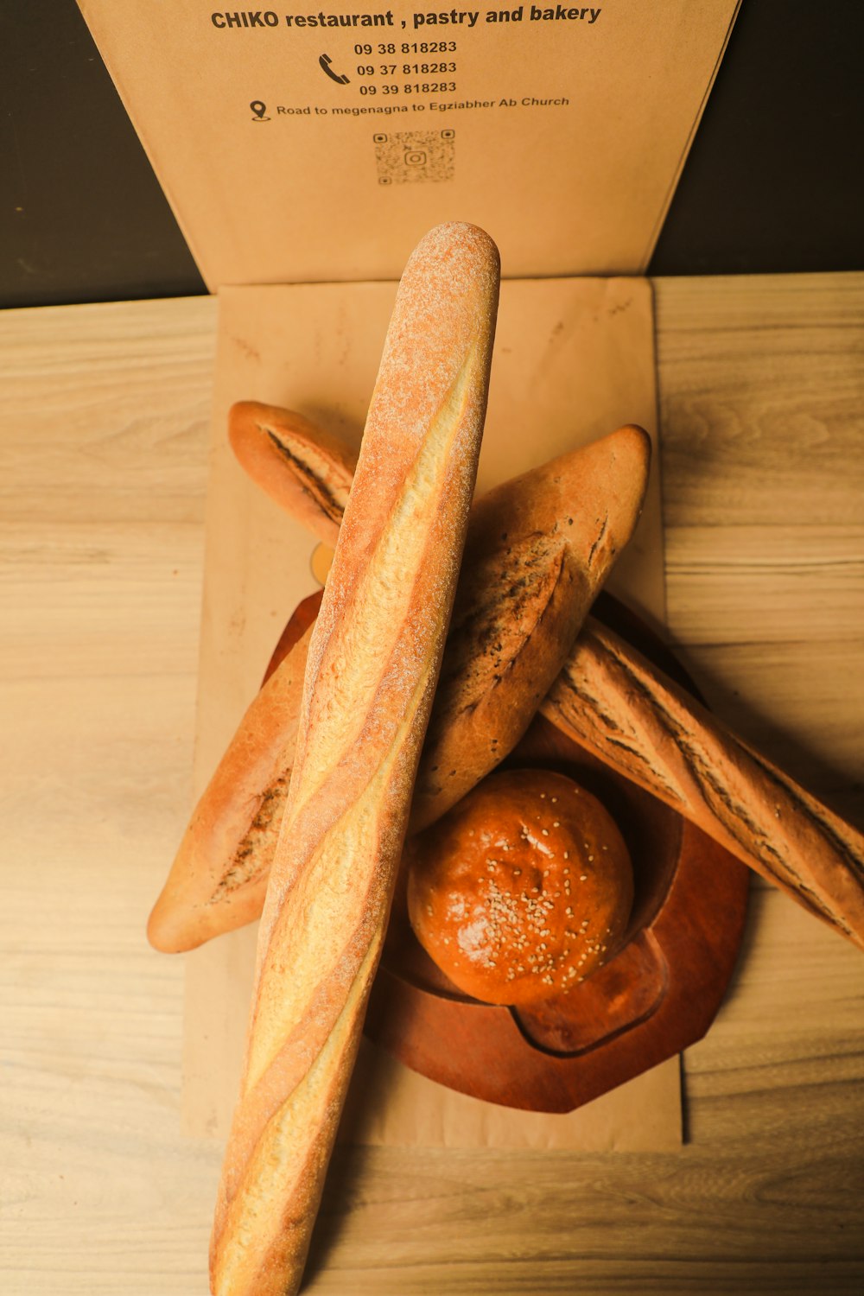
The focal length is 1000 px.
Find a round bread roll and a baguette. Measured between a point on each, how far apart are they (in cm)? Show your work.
Round bread roll: pixel (519, 886), depth: about 48.0 cm
Baguette: pixel (474, 692), depth: about 46.0 cm
Offset across the image: about 9.7 cm
Depth offset = 48.0 - 46.0 = 2.0 cm
Total distance = sqrt(offset across the image^2 + depth offset^2) = sqrt(9.7^2 + 2.0^2) = 9.9 cm
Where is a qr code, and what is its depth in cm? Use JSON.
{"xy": [416, 157], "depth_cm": 50.9}
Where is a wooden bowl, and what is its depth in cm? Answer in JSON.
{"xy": [614, 994], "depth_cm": 51.7}
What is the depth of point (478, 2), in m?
0.434
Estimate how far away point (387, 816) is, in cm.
41.1
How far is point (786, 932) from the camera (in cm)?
54.8
